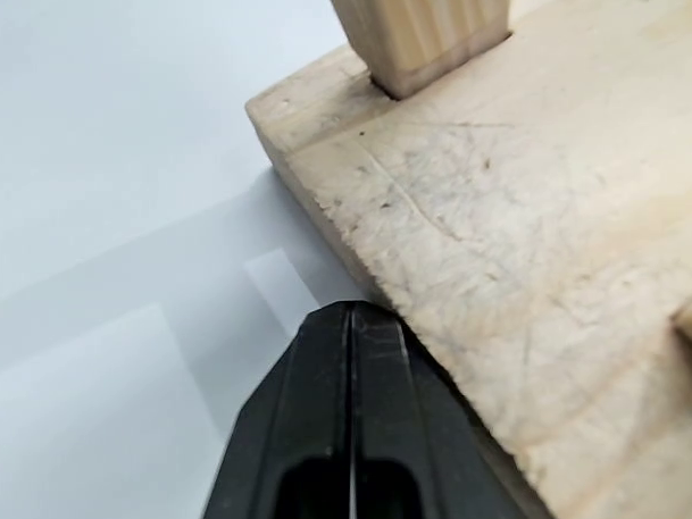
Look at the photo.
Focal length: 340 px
depth separation the point at x=427, y=186 to the point at x=370, y=69	0.8 in
depth separation the point at x=620, y=376 to the point at x=364, y=148	1.4 in
depth separation the point at x=438, y=135 to the point at x=288, y=259	0.9 in
camera depth of the point at x=477, y=42	3.9 in
line length the point at x=620, y=376 to the point at x=288, y=259	3.5 in
the point at x=364, y=148 to the point at x=427, y=186 straight line	0.9 in
